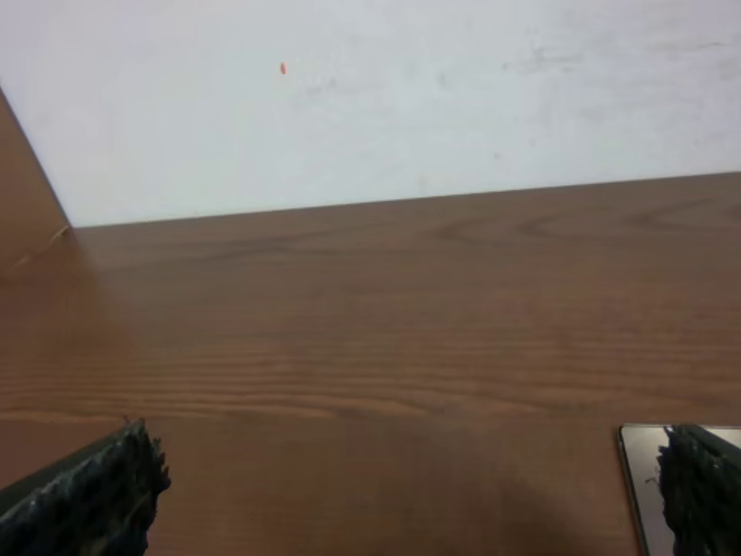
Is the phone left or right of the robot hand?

right

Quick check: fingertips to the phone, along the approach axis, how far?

14.1 cm

